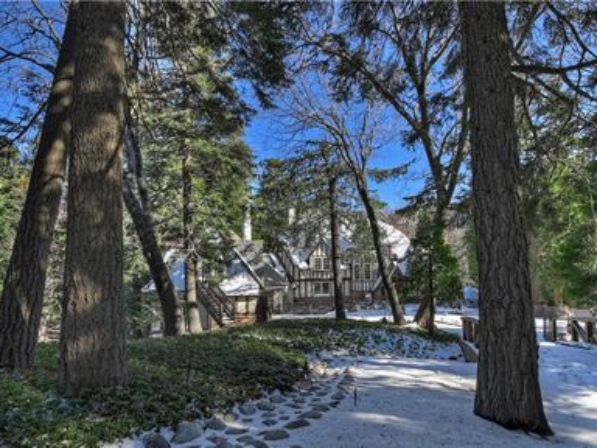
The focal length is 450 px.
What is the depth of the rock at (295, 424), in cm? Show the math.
Endpoints: (284, 427), (308, 421)
Actual size ≈ 21.7 cm
Size in the image = sqrt((308 - 284)^2 + (427 - 421)^2) = 25 px
Distance = focal length * actual size / size in the image = 450 * 21.7 / 25 = 390.6 cm
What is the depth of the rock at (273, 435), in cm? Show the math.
Endpoints: (262, 436), (288, 433)
Actual size ≈ 21.0 cm
Size in the image = sqrt((288 - 262)^2 + (436 - 433)^2) = 26 px
Distance = focal length * actual size / size in the image = 450 * 21.0 / 26 = 363.5 cm
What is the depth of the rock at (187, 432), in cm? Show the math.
Endpoints: (171, 439), (203, 431)
Actual size ≈ 25.2 cm
Size in the image = sqrt((203 - 171)^2 + (439 - 431)^2) = 33 px
Distance = focal length * actual size / size in the image = 450 * 25.2 / 33 = 343.6 cm
